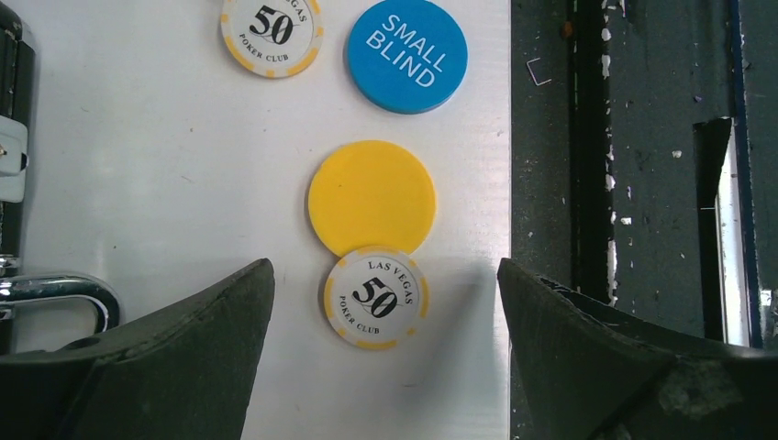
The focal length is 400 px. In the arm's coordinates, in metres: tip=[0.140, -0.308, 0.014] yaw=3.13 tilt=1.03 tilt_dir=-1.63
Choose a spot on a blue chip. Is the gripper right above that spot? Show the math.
Blue chip: at (406, 50)
Where the gripper would land: (387, 268)
Error right in the image ≈ 0.009 m
Error up in the image ≈ 0.089 m
Image right, in the arm's axes = (cos(yaw), sin(yaw)) = (cos(3.13), sin(3.13)) = (-1.000, 0.012)
Image up, in the arm's axes = (-sin(yaw), cos(yaw)) = (-0.012, -1.000)
Move = error right × image right + error up × image up = 0.009 × (-1.000, 0.012) + 0.089 × (-0.012, -1.000) = (-0.010, -0.089) m
Target = tip + move = (0.140, -0.308) + (-0.010, -0.089) = (0.130, -0.397) m
Length of the move = √((-0.010)² + (-0.089)²) = 0.090 m
Lined up (within 0.02 m)? 0.090 ≥ 0.02, so no
